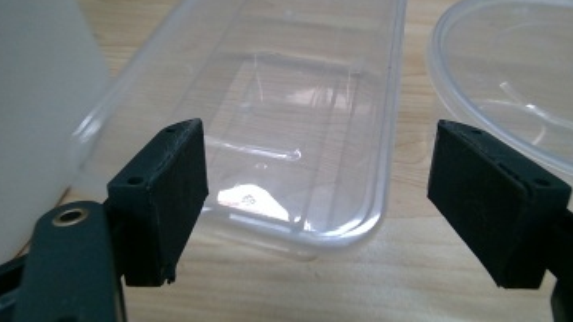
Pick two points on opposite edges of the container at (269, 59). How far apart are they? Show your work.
Actual span ≈ 18.6 cm
Edge pixels: (117, 84), (395, 117)
Span in pixels = √((395 − 117)² + (117 − 84)²) = 280 px
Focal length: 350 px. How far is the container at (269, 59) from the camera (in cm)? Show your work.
Depth = focal length × actual span ÷ span in pixels = 350 × 18.6 ÷ 280 = 23.3 cm
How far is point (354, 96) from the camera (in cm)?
22.4
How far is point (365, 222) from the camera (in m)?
0.171
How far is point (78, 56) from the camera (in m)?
0.190
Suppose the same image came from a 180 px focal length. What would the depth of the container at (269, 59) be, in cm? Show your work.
Depth = focal length × actual span ÷ span in pixels = 180 × 18.6 ÷ 280 = 12.0 cm
